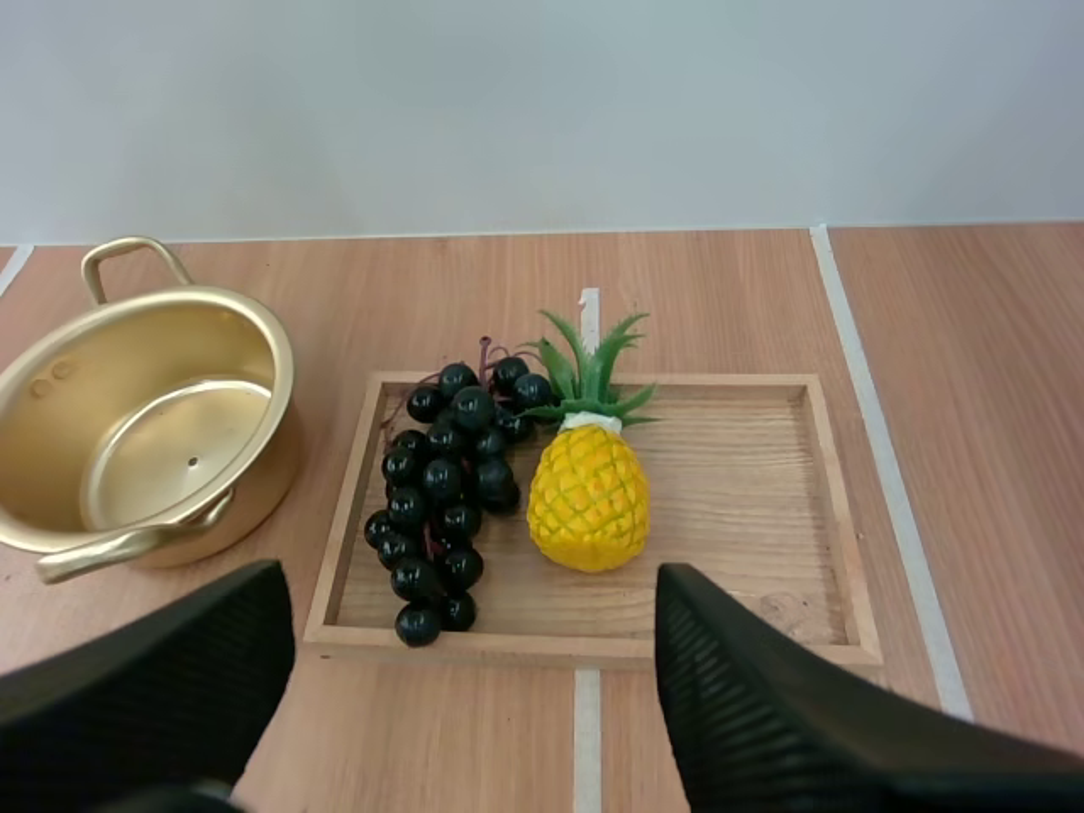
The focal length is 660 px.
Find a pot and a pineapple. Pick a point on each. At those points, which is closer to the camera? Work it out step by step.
Pot: at (148, 422), depth: about 40.6 cm
Pineapple: at (588, 517), depth: about 28.6 cm
Compare the depths: 28.6 < 40.6
Closer: pineapple
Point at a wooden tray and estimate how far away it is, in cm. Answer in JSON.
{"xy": [739, 461], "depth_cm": 36.0}
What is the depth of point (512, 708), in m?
0.304
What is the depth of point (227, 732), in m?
0.094
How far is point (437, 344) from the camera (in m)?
0.435
